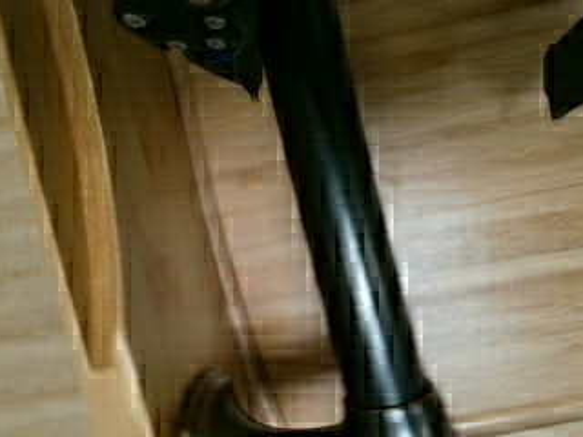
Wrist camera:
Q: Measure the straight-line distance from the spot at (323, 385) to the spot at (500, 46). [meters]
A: That's roughly 0.143 m.
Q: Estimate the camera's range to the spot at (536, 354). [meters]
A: About 0.211 m.
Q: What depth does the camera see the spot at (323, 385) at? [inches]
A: Somewhere near 8.5 in.
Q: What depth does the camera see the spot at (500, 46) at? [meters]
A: 0.207 m.
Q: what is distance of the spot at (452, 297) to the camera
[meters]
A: Close to 0.211 m.
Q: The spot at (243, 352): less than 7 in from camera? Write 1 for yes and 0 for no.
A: 0
